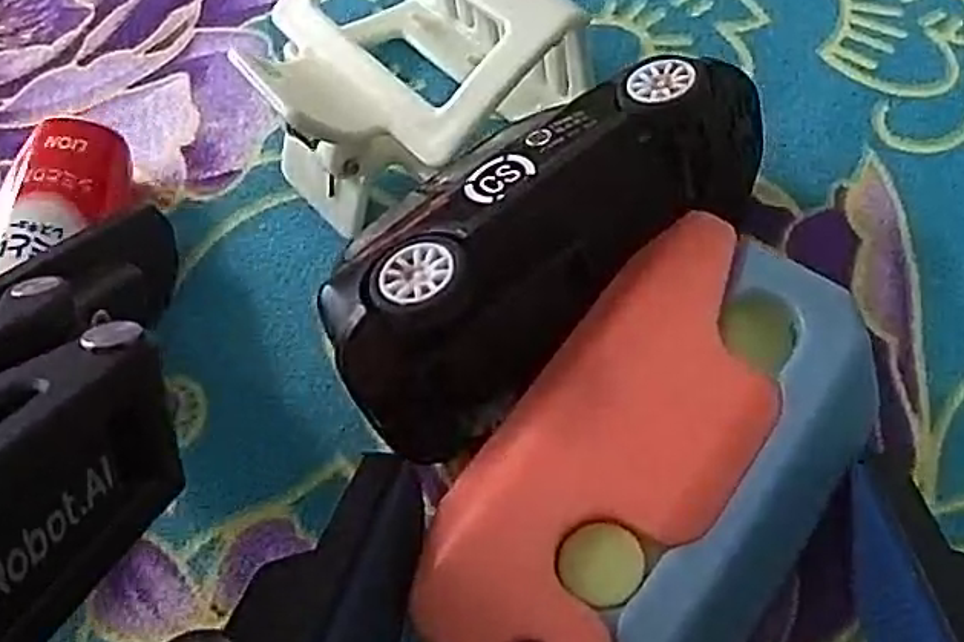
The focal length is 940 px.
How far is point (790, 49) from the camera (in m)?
0.172
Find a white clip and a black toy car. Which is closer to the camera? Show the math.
White clip: pixel (477, 13), depth ≈ 14.8 cm
Black toy car: pixel (443, 311), depth ≈ 11.2 cm
Comparison: 11.2 < 14.8
Closer: black toy car
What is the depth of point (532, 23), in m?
0.140
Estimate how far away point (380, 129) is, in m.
0.141
